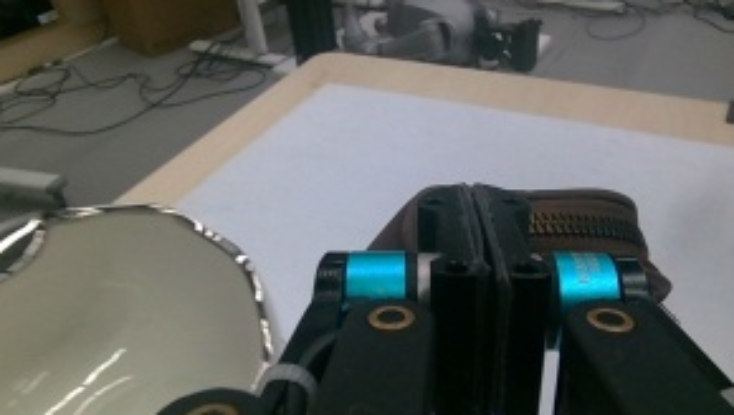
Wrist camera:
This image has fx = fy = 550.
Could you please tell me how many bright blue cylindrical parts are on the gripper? Two blue parts.
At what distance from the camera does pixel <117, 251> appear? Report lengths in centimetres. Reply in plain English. Around 24.2cm.
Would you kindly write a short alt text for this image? A robot gripper's view of a tabletop, with a zippered item behind its closed jaws and a glossy dish to the left.
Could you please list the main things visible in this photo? The photo shows a black gripper with blue parts, a dark brown zippered pouch, a pale bowl with a shiny patterned rim, a table with a white surface, and cables on the floor.
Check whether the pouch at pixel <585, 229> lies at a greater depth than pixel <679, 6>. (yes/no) No.
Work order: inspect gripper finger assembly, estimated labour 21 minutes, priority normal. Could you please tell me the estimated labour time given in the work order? The estimated labour time in the work order is 21 minutes.
